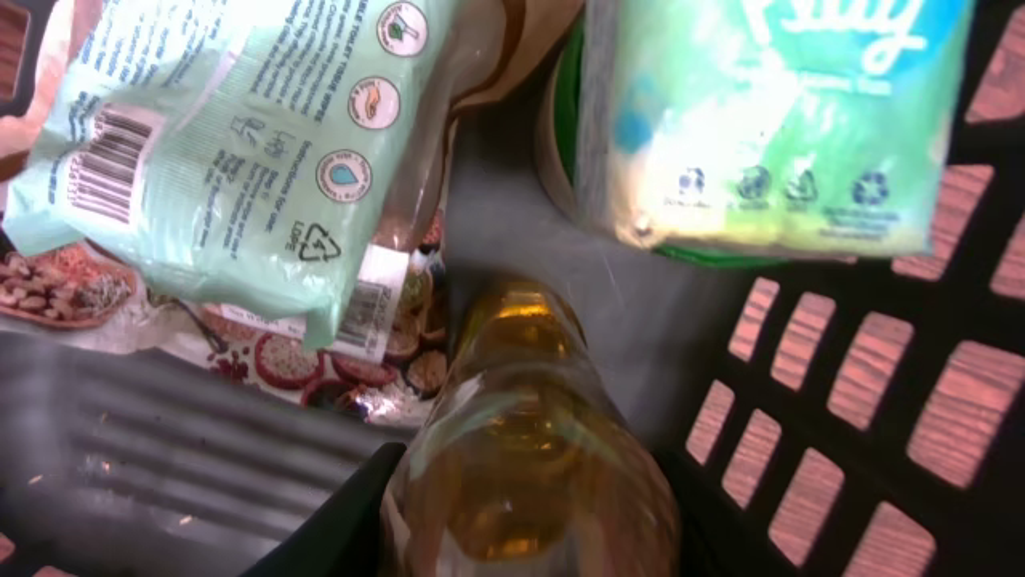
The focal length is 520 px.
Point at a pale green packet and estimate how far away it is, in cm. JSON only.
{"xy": [241, 145], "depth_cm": 11.9}
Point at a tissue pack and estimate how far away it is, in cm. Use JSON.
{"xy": [769, 111], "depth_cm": 6.9}
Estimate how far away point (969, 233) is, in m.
0.11
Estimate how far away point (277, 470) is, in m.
0.19
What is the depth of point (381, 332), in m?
0.16
